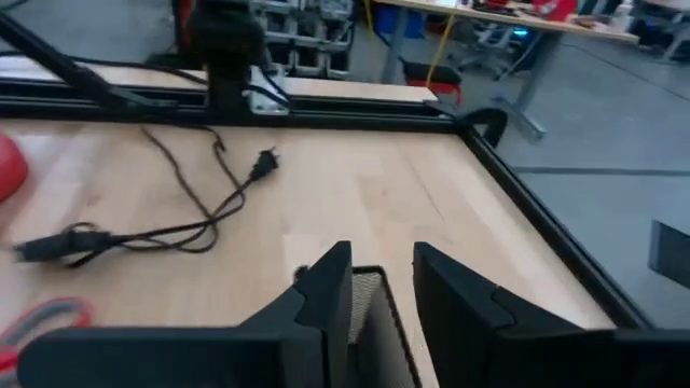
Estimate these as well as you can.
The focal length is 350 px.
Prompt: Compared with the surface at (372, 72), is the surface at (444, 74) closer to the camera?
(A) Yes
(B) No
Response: A

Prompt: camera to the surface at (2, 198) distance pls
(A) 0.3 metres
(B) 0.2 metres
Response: A

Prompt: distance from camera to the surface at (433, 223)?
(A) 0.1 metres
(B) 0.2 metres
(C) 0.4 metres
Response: C

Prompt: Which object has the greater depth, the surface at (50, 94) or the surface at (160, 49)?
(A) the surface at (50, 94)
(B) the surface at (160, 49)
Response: B

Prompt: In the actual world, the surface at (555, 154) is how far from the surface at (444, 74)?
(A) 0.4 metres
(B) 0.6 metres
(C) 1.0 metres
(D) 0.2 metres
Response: C

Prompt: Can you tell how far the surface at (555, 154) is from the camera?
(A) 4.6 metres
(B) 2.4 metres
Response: B

